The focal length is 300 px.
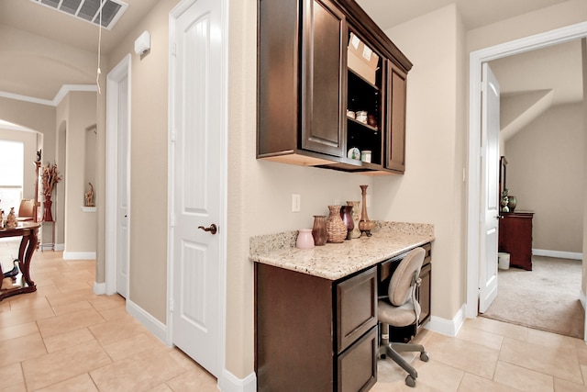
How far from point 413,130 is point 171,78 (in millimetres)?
2187

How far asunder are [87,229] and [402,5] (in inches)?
235

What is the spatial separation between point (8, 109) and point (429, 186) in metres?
7.32

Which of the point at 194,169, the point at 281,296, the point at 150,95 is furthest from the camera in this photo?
the point at 150,95

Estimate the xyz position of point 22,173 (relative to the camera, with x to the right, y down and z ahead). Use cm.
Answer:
(-672, -55, 733)

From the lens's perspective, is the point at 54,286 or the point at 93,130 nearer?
the point at 54,286

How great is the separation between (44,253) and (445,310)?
689cm

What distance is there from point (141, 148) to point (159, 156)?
0.41 meters

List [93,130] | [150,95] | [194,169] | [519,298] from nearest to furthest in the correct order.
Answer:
[194,169], [150,95], [519,298], [93,130]

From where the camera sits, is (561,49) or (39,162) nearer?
(561,49)

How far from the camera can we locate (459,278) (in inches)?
110

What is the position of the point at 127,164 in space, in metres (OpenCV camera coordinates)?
(-1.66, -0.31, 2.96)

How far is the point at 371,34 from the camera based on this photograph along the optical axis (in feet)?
7.38

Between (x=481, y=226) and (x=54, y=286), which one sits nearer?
(x=481, y=226)

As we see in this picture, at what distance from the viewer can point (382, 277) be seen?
1.89 metres

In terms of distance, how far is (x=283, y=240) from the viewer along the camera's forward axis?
191cm

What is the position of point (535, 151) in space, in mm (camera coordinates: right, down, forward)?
(4909, -913, 6000)

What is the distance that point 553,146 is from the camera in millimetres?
5836

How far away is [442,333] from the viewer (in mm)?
2596

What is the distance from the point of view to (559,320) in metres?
2.84

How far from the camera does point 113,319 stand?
2783mm

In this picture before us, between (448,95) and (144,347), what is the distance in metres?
3.28

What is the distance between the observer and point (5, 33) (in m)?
2.98
